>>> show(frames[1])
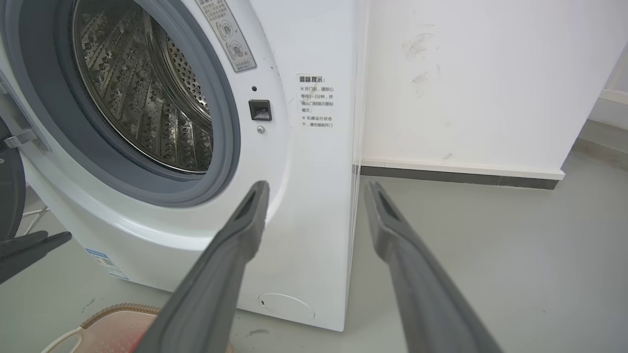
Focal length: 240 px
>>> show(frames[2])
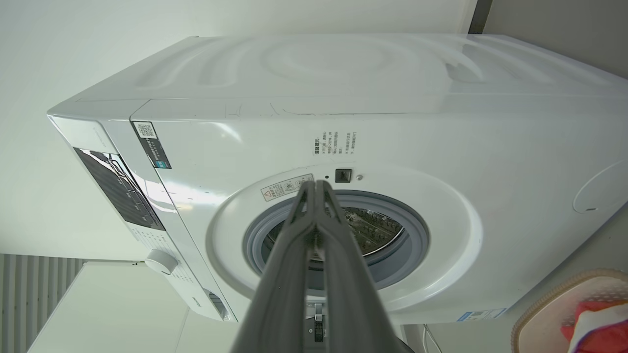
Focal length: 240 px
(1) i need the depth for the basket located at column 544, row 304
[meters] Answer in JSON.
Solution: {"estimate_m": 0.38}
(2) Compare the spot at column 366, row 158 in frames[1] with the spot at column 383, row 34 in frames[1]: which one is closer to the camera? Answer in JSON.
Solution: {"estimate": "spot at column 383, row 34 in frames[1]"}
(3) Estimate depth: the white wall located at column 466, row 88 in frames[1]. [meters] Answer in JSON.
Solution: {"estimate_m": 0.71}
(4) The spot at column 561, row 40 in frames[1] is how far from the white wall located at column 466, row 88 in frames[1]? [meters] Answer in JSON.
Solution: {"estimate_m": 0.24}
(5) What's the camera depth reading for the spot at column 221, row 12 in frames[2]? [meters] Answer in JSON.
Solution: {"estimate_m": 0.69}
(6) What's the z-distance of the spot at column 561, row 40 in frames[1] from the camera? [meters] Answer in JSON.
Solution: {"estimate_m": 0.59}
